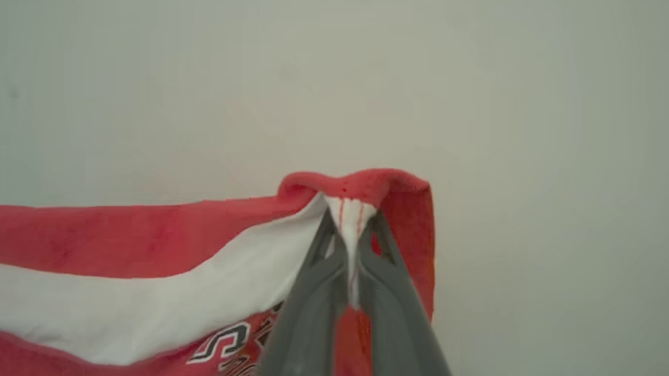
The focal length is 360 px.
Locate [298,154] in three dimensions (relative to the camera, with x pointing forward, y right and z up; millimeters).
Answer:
(278, -27, 26)

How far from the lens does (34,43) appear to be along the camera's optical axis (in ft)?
1.02

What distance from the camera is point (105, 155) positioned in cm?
32.9

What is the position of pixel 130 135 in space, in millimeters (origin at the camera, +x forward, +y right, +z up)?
(313, -168, 44)

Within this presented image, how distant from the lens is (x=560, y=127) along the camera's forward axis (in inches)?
8.83

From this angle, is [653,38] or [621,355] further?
[621,355]

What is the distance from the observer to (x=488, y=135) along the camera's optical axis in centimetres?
23.8

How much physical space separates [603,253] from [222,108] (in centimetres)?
30.1

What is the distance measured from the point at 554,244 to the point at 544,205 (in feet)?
0.10

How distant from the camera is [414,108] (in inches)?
9.67

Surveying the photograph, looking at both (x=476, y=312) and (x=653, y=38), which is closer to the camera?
(x=653, y=38)

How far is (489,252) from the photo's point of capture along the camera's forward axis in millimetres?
261

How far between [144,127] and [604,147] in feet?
1.12

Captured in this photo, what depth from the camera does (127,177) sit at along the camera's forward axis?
0.33 meters

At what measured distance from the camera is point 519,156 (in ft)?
0.78

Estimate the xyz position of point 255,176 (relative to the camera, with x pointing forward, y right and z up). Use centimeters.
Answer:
(29.4, -6.3, 0.9)

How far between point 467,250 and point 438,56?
0.464 feet

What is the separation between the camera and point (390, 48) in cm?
23.9

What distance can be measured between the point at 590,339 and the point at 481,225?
0.434ft

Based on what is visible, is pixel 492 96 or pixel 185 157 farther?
pixel 185 157

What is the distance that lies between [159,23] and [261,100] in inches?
3.65
